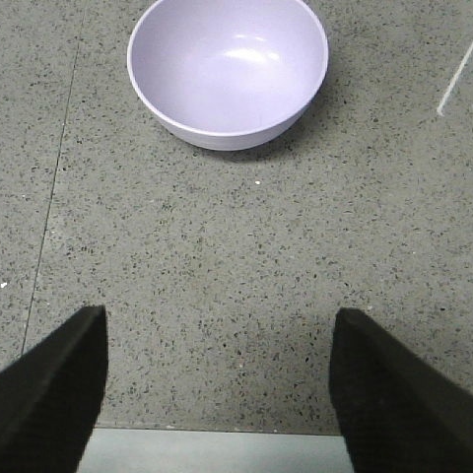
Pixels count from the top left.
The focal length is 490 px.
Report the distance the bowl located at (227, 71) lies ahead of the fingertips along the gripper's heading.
28.9cm
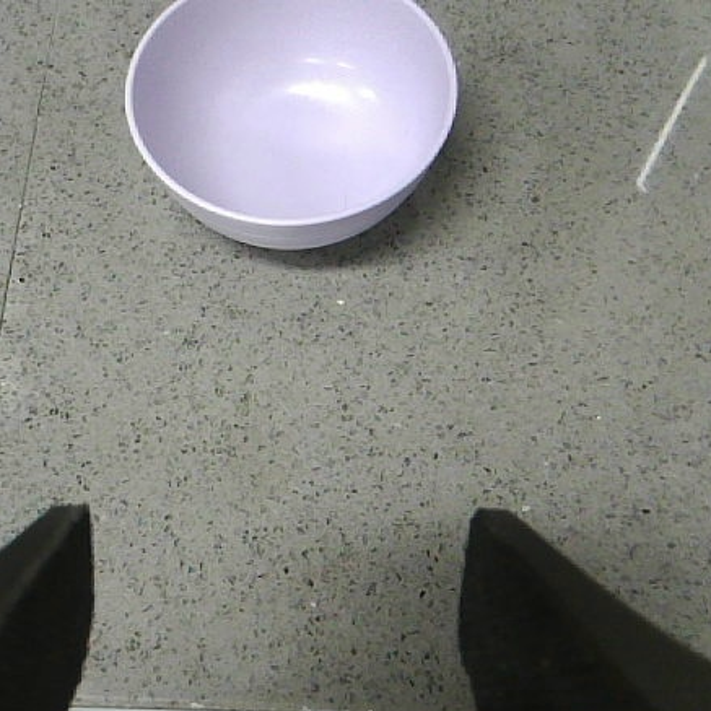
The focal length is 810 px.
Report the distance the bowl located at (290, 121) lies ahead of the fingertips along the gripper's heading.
28.9cm
